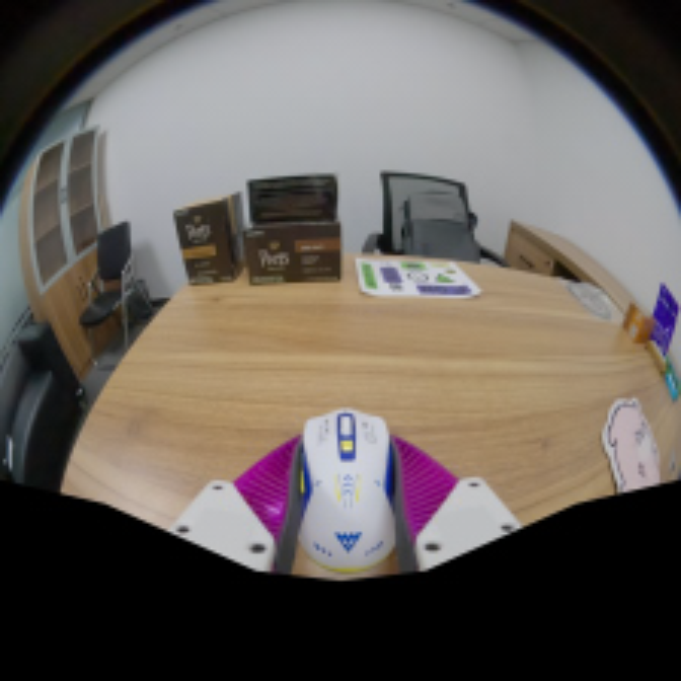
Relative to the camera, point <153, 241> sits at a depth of 64 inches.
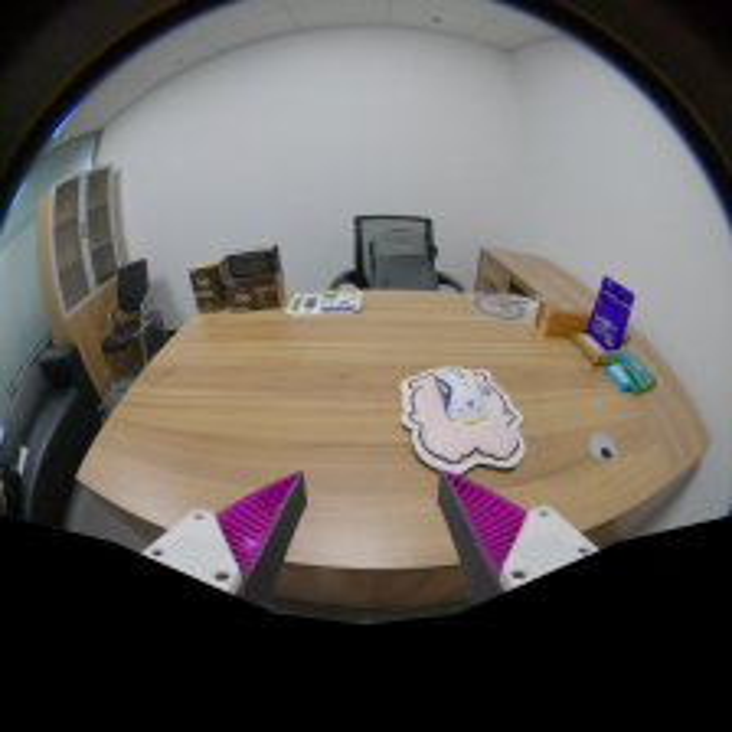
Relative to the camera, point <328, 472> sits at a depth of 14 inches.
